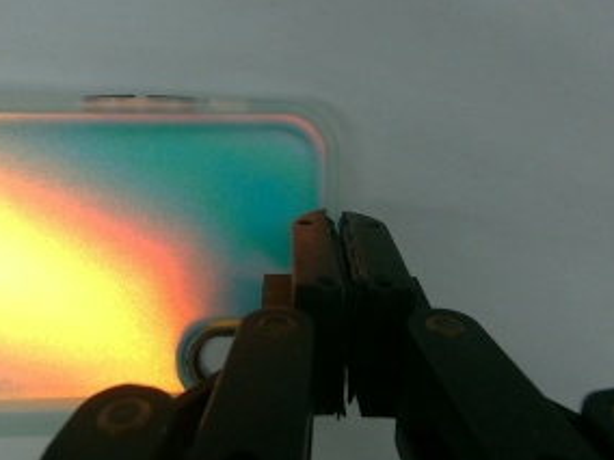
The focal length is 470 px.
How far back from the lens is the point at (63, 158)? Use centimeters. approx. 10.5 centimeters
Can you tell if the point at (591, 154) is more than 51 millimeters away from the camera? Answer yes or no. yes
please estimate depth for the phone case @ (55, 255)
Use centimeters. approx. 10.7 centimeters
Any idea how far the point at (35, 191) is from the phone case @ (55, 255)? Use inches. approx. 0.6 inches
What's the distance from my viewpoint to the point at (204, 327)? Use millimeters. approx. 111 millimeters
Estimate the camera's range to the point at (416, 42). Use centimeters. approx. 10.8 centimeters
